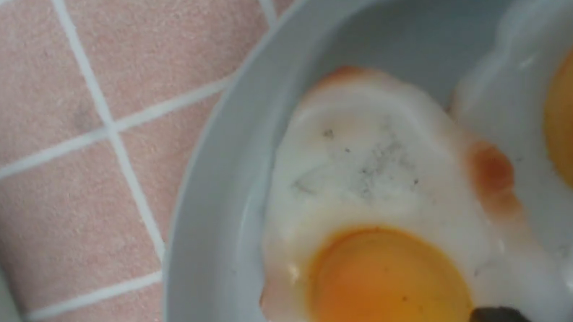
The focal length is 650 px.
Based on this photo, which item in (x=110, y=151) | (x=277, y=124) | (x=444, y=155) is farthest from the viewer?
(x=110, y=151)

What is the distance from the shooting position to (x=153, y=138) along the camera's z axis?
164 millimetres

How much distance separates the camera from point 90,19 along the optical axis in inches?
6.40

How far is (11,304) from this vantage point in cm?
17.2

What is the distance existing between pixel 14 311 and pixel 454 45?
0.424 feet

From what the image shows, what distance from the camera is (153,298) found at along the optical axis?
0.561 feet

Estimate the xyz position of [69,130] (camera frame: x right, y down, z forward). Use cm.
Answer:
(-5.6, -0.8, 16.9)

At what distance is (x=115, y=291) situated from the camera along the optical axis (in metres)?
0.173

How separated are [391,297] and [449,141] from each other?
32 millimetres

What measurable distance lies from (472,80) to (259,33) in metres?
0.049

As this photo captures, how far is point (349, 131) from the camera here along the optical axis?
12.8 cm

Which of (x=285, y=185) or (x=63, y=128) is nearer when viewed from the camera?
(x=285, y=185)

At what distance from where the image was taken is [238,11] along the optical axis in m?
0.154

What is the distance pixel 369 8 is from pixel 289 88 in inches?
0.92

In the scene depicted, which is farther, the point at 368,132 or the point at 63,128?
the point at 63,128

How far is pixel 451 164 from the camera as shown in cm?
12.1

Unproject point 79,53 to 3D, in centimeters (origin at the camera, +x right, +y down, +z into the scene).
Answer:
(-5.2, -2.7, 16.5)

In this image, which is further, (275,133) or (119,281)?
(119,281)

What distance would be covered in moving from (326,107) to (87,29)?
0.228 feet

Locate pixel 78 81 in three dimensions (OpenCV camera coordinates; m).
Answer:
(-0.052, -0.020, 0.166)

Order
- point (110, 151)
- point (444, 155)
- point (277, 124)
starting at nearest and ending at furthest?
1. point (444, 155)
2. point (277, 124)
3. point (110, 151)

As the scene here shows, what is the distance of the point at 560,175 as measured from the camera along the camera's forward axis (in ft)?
0.442
